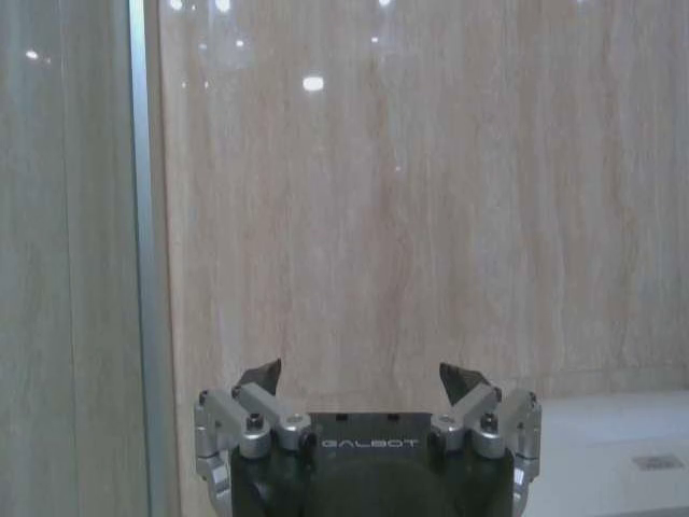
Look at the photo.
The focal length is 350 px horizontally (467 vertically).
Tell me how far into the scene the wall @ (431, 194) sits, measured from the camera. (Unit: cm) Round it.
58

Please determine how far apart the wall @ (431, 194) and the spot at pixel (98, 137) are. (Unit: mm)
526

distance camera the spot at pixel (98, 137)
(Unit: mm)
529

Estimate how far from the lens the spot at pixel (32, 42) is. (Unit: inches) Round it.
21

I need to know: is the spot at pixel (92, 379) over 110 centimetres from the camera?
No

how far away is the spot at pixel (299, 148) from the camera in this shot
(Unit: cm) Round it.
58

